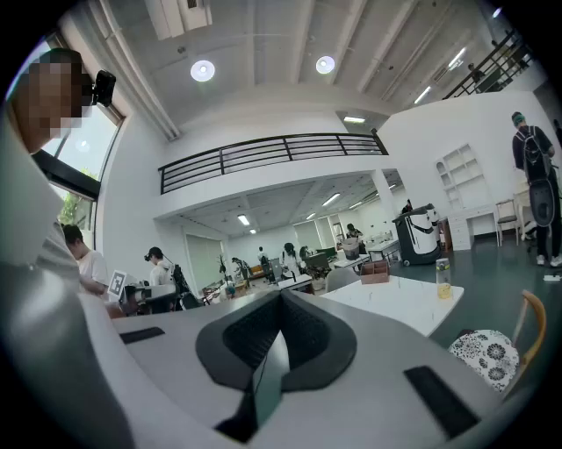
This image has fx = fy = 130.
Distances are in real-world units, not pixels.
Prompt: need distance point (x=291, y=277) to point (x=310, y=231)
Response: ~4.33 m

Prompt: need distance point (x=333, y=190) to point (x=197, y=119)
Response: ~4.75 m

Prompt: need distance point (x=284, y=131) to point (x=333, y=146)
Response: ~1.33 m

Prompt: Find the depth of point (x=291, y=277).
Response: ~2.60 m

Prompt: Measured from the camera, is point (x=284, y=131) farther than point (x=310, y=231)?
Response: no

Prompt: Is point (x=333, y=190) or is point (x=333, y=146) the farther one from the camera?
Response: point (x=333, y=190)

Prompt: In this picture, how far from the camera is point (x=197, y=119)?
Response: ~2.59 m

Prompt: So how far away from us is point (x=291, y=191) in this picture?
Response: ~3.58 m

